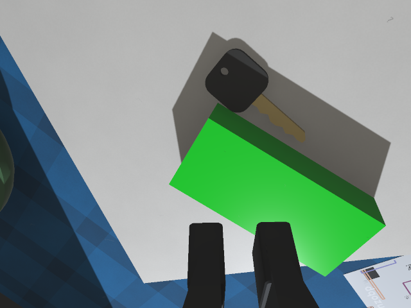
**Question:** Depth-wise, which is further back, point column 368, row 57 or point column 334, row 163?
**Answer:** point column 334, row 163

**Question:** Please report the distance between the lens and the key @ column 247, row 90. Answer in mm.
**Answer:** approx. 151 mm

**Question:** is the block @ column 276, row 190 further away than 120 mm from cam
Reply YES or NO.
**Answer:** YES

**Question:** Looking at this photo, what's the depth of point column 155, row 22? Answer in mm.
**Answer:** approx. 149 mm

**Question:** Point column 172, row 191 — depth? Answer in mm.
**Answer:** approx. 191 mm

